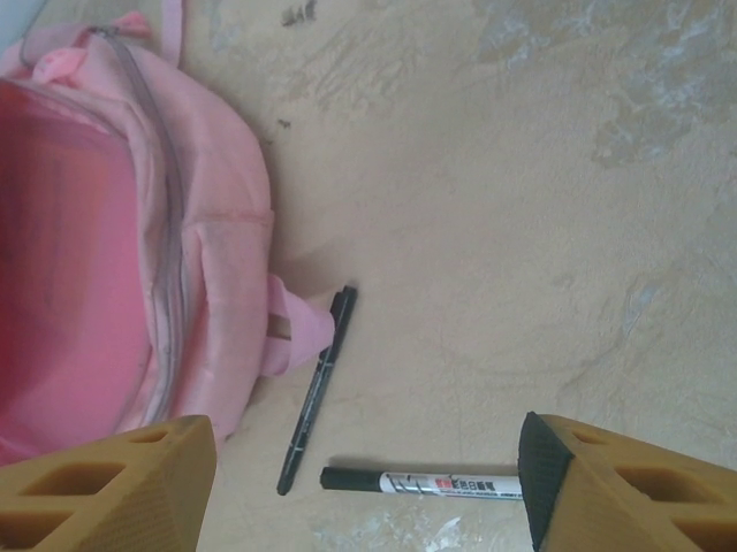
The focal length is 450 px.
Query: Give me the depth of point (614, 503).
[A] 0.091 metres
[B] 0.061 metres
[C] 0.137 metres
Result: [B]
Query: Checking: how far is point (469, 416) from my camera right now?
[A] 0.494 metres
[B] 2.221 metres
[C] 1.048 metres
[D] 0.233 metres
Result: [D]
Query: Give me the range from the camera to point (411, 174).
[A] 0.256 metres
[B] 0.560 metres
Result: [A]
Query: At what distance from the camera does point (218, 220) appear?
[A] 0.564 metres
[B] 0.257 metres
Result: [B]
Query: Compared with point (361, 246), is point (684, 216) farther from the camera?
[A] Yes
[B] No
Result: [B]
Query: How far back from the lens is point (242, 221)?
[A] 0.126 metres
[B] 0.267 metres
[C] 0.567 metres
[D] 0.059 metres
Result: [B]
Query: Estimate how far point (469, 416) lies from point (361, 246) in the physical scene.
[A] 0.064 metres
[B] 0.112 metres
Result: [B]
